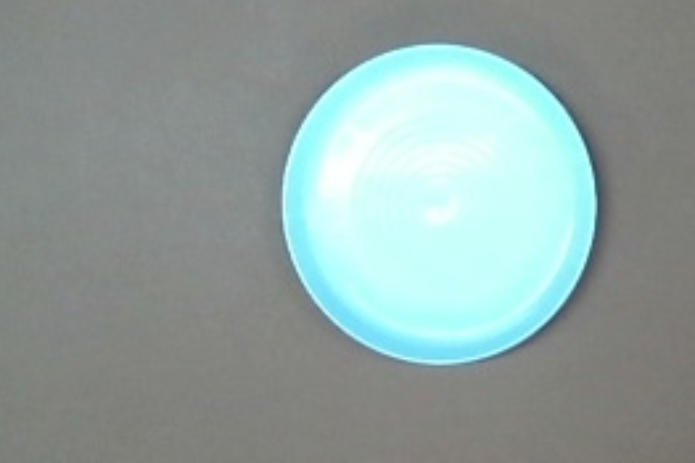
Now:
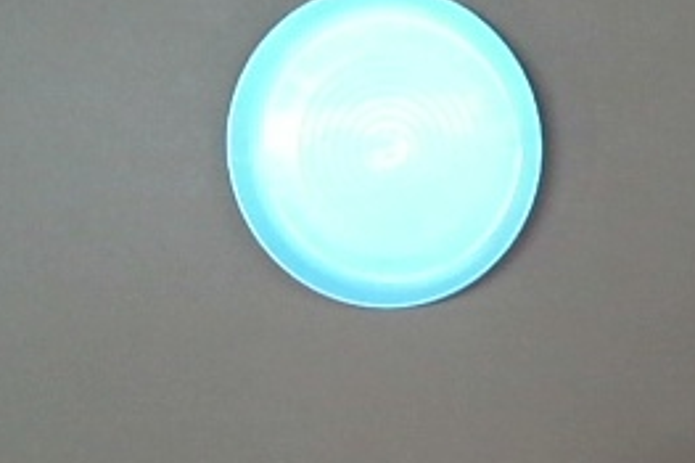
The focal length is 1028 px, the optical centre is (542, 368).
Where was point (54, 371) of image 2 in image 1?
[98, 413]
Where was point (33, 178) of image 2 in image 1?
[88, 222]
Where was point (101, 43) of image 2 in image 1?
[162, 92]
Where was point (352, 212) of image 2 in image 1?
[403, 267]
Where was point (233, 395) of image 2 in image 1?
[276, 444]
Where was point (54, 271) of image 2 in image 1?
[104, 314]
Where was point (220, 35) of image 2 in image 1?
[280, 89]
